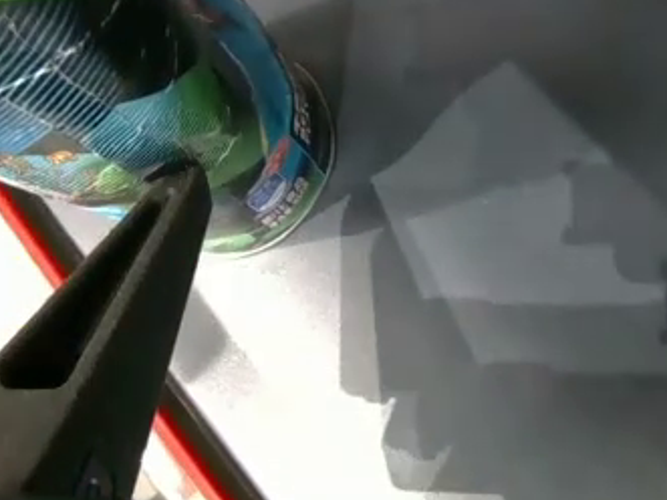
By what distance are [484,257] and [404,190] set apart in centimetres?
3.3

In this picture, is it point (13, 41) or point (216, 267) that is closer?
point (13, 41)

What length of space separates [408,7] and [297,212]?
0.080 metres

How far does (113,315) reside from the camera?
0.296 ft

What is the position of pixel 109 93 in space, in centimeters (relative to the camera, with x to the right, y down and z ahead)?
(-3.4, -2.4, 10.6)

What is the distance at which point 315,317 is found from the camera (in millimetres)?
205

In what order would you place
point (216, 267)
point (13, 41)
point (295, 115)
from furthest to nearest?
point (216, 267) → point (295, 115) → point (13, 41)

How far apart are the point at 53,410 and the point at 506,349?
0.140 meters

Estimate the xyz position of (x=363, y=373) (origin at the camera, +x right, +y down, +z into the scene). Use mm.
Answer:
(10, 37, 199)

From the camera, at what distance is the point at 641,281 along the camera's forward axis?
186mm

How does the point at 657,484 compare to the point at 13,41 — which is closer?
the point at 13,41

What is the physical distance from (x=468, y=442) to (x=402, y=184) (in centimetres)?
8.0

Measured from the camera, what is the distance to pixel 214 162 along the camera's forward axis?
0.143 m

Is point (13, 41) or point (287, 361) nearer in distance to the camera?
point (13, 41)

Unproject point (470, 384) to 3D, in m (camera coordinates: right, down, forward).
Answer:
(0.040, 0.039, 0.192)

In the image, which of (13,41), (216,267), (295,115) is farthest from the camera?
(216,267)

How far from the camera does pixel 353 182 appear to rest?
20.9cm

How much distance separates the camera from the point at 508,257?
0.195m

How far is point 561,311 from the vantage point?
0.622 ft

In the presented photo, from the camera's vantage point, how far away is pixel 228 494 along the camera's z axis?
20.3 centimetres

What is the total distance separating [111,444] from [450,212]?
0.134m

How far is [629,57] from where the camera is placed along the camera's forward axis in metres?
0.197
